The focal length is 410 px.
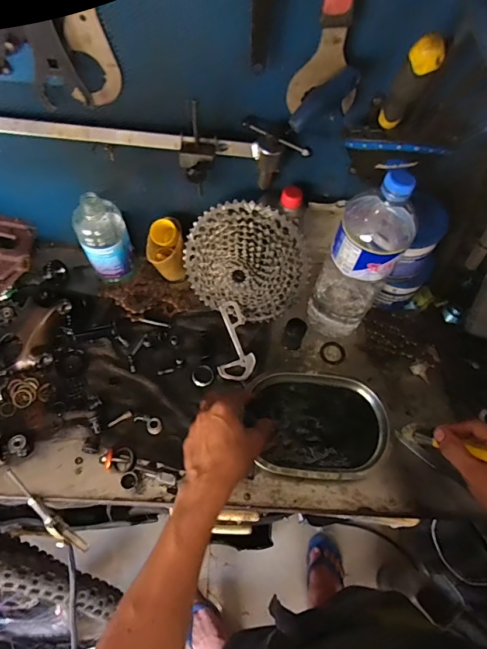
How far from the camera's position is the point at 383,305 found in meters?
0.712

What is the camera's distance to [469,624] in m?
0.882

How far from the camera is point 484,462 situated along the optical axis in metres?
0.453

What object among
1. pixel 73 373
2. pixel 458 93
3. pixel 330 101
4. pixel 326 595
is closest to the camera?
pixel 458 93

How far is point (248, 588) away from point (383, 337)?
3.165 feet

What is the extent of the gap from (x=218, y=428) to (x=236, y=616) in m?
1.054

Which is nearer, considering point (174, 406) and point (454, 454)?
point (454, 454)

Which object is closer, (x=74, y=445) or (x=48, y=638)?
(x=74, y=445)

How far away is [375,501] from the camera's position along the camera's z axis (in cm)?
56.8

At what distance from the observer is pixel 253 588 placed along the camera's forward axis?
48.19 inches

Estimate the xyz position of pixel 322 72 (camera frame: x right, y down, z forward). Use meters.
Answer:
(0.086, -0.277, 0.451)

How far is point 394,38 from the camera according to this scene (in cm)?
43.7

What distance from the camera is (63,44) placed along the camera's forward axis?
438 mm

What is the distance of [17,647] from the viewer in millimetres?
1072

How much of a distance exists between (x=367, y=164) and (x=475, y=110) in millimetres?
133

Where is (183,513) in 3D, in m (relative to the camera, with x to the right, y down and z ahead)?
(-0.059, 0.184, 0.400)

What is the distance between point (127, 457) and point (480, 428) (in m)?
0.454

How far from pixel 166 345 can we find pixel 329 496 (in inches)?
12.90

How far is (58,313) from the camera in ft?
2.067

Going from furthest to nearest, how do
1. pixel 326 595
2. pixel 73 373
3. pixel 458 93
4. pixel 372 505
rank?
pixel 326 595, pixel 73 373, pixel 372 505, pixel 458 93

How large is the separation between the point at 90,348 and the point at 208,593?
3.132 feet

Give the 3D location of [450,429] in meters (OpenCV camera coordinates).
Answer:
(0.254, 0.129, 0.505)
